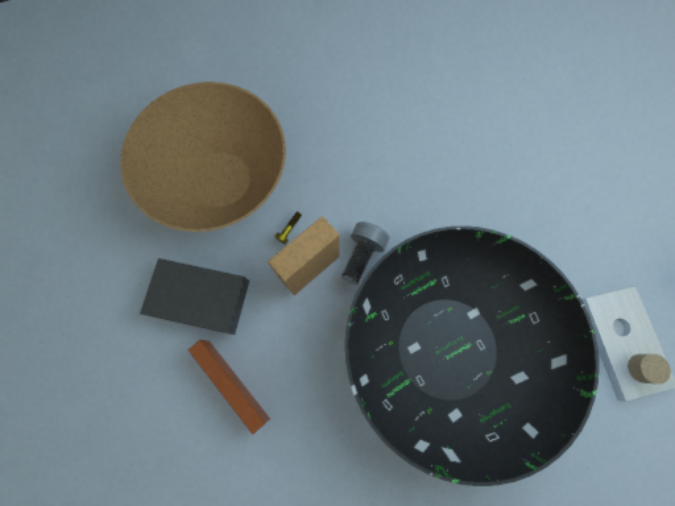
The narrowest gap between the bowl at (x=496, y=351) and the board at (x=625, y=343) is 6.2 cm.
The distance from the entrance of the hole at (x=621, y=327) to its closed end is 1.0 cm.
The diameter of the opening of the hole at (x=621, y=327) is 1.8 cm.
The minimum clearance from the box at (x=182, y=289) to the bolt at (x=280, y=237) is 5.2 cm.
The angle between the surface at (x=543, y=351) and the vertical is 42 deg.
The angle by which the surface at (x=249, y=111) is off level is 57 deg.
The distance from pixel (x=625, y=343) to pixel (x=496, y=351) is 12.5 cm.
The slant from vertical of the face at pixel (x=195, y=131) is 40 deg.
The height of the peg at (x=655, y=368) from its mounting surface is 1.8 cm.
